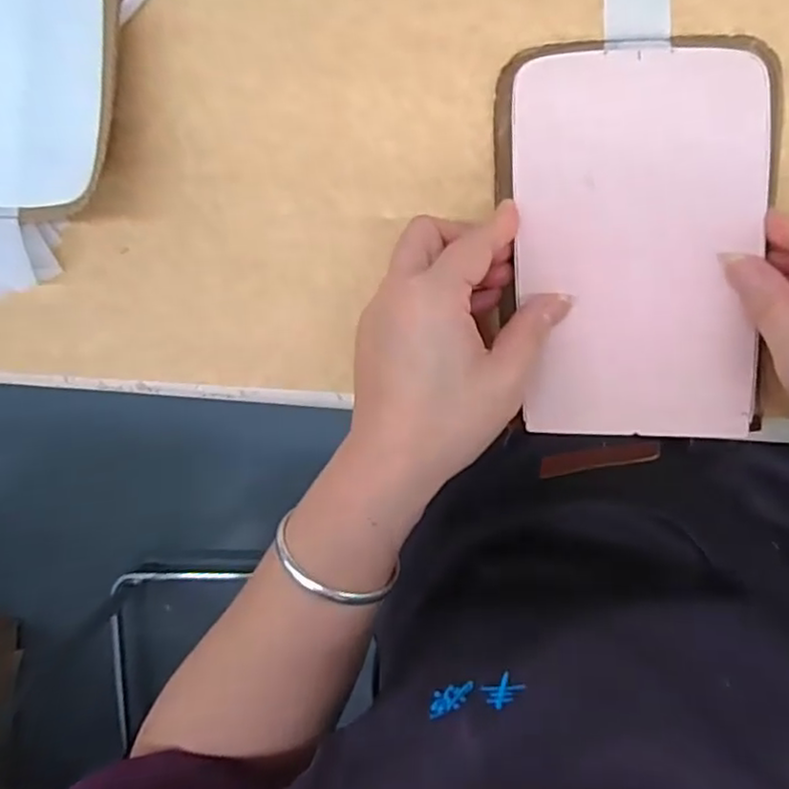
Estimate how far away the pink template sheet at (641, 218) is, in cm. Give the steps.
Endpoints: (641, 48), (641, 435)
Real size ≈ 18.0 cm
Apparent size = 435 − 48 = 387 px
Focal length ≈ 680 px
Depth = focal length × real size / apparent size = 680 × 18.0 / 387 = 31.6 cm
